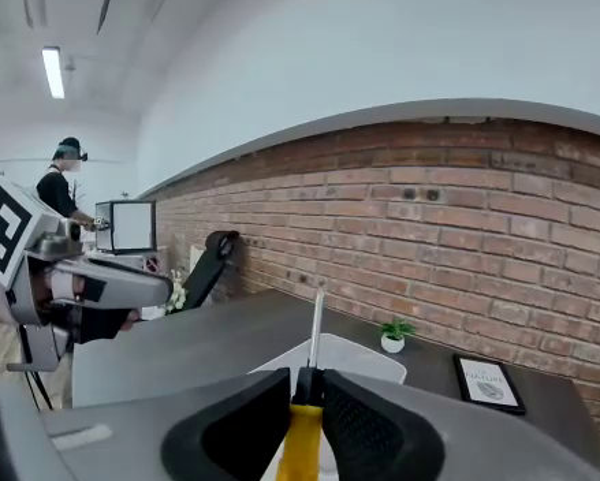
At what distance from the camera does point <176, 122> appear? 153.9 cm.
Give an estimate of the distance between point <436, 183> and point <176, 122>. 194.5 cm.
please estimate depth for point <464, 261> 48.7 cm.
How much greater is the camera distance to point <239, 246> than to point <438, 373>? 79.3 cm.
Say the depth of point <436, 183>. 53.9 cm.
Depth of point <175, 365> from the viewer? 37.1 cm.
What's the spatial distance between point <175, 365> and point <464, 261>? 78.6 cm.
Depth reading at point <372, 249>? 67.0 cm.
